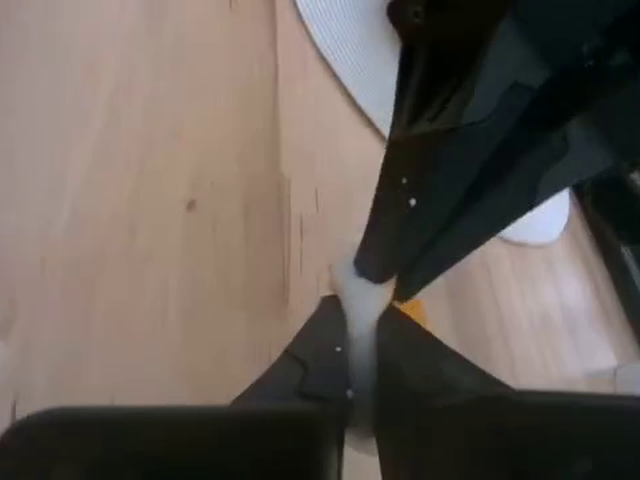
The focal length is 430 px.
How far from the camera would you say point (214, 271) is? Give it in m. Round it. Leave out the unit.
0.17
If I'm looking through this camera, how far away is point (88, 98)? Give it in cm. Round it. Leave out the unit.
16
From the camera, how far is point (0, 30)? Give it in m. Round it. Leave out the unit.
0.15
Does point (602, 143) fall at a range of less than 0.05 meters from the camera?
no
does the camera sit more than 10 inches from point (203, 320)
no
